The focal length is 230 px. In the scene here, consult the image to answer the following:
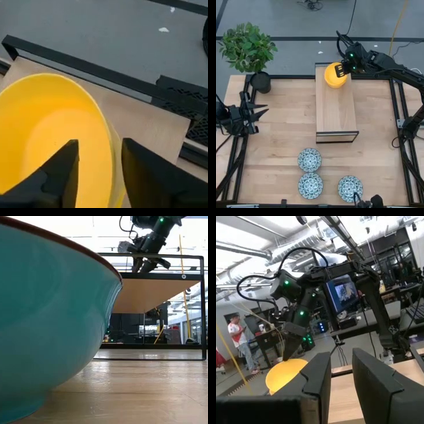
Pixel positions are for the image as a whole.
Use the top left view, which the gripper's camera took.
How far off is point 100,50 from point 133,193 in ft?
4.849

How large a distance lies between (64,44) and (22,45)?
1.356 metres

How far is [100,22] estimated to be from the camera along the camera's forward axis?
5.269 feet

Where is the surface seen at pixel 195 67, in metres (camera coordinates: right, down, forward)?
(0.544, -0.221, 1.443)

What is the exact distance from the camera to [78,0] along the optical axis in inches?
66.84

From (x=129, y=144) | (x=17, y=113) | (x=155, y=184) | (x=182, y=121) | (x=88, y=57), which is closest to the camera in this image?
(x=155, y=184)

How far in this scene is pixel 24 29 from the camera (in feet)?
5.281

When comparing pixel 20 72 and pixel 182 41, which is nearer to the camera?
pixel 20 72

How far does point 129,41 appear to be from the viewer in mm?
1536

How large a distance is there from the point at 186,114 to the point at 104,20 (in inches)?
59.38

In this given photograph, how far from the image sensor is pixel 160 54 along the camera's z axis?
1.490m

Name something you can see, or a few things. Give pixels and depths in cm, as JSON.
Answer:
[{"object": "bright yellow mini bowl", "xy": [29, 149], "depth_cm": 16.5}]

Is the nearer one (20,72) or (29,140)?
(29,140)

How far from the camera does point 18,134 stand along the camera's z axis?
0.519ft

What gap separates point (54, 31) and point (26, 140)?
1.558 m

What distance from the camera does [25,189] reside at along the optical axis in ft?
0.188

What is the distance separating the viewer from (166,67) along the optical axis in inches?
57.09

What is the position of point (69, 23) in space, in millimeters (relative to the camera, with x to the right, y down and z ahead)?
(-247, -574, 1615)
